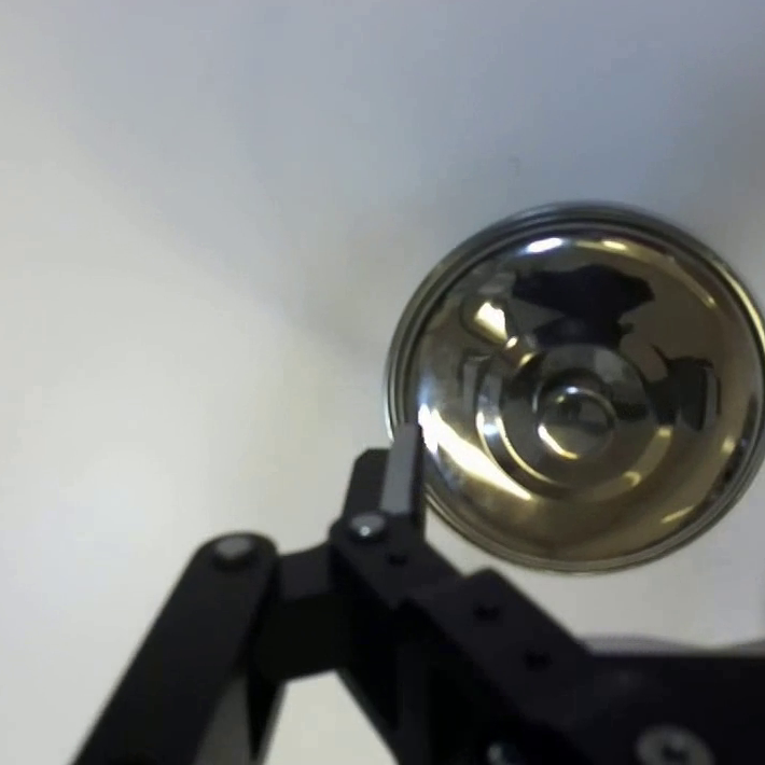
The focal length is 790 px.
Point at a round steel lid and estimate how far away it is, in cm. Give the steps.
Location: (582, 362)
Opposite edges: (497, 224), (670, 548)
Apparent size = √((670 - 497)² + (548 - 224)²) = 367 px
Physical size ≈ 9.2 cm
Depth = focal length × physical size / apparent size = 790 × 9.2 / 367 = 19.8 cm
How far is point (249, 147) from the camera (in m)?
0.187
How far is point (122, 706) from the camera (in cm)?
8.6
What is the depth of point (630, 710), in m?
0.078
